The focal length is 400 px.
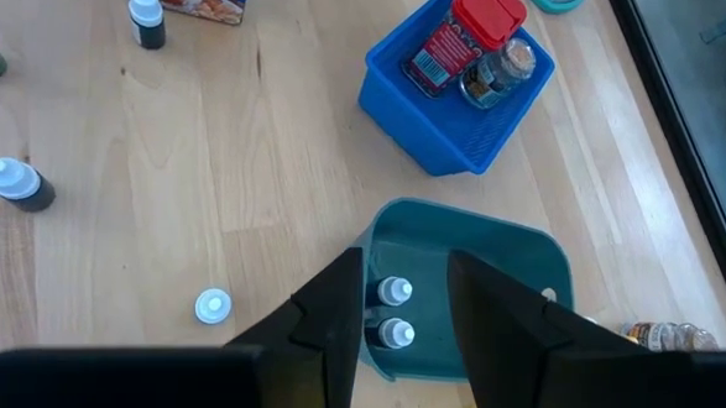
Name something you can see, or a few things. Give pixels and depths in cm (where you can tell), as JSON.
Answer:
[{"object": "red packet", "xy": [465, 34], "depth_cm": 28.4}, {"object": "blue tray", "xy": [454, 89]}]

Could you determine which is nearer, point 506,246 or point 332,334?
point 332,334

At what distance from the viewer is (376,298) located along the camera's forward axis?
25.5 cm

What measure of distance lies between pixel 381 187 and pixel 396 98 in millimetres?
70

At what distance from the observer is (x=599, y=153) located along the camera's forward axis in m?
0.42

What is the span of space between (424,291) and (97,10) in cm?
29.3

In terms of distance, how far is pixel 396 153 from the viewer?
0.32m

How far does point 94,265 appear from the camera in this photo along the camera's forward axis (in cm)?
22.5

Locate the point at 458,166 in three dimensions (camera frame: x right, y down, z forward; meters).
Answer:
(0.068, -0.027, 0.284)

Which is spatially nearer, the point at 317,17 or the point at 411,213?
the point at 411,213

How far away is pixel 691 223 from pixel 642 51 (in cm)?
22.1

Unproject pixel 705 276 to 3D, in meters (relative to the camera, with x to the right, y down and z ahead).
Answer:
(0.380, 0.080, 0.434)

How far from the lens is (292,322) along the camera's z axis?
0.07 meters

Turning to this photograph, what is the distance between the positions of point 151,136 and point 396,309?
19.7 cm

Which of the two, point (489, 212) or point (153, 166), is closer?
point (153, 166)

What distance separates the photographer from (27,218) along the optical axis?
220 millimetres

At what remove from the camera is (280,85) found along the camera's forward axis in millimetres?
300

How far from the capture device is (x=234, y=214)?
26.1 cm
